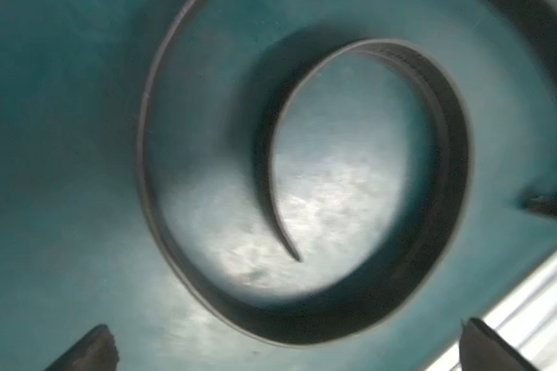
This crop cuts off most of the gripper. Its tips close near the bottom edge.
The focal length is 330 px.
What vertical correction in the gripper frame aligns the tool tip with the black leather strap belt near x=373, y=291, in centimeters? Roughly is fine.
down by 9
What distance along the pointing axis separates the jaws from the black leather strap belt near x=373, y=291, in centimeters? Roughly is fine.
10
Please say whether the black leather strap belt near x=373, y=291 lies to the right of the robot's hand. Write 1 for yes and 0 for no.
1
